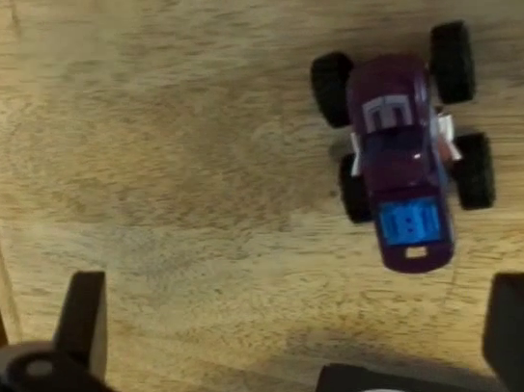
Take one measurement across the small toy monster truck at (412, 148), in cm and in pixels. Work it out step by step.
Actual size ~ 7.4 cm
Opposite edges: (389, 55), (443, 265)
Apparent size = sqrt((443 - 389)**2 + (265 - 55)**2) = 217 px
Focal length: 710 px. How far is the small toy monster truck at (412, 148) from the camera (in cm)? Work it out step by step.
Depth = focal length * actual size / apparent size = 710 * 7.4 / 217 = 24.2 cm
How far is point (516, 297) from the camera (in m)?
0.14
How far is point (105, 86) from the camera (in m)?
0.32
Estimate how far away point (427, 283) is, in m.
0.29
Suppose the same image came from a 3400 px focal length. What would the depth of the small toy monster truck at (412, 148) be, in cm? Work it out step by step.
Depth = focal length * actual size / apparent size = 3400 * 7.4 / 217 = 115.9 cm
